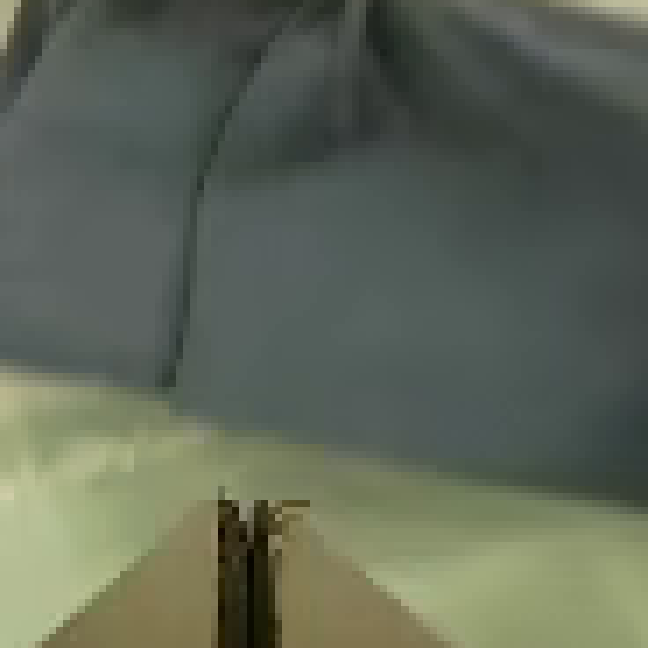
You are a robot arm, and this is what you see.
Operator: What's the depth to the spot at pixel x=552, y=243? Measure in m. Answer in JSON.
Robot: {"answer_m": 0.531}
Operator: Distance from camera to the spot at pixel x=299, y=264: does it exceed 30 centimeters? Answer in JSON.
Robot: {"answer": true}
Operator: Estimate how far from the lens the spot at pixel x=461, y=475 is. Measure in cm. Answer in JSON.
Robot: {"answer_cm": 50.8}
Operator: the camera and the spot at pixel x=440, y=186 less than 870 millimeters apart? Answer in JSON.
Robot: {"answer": true}
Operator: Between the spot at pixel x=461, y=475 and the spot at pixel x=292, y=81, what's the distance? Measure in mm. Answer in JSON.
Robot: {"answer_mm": 129}
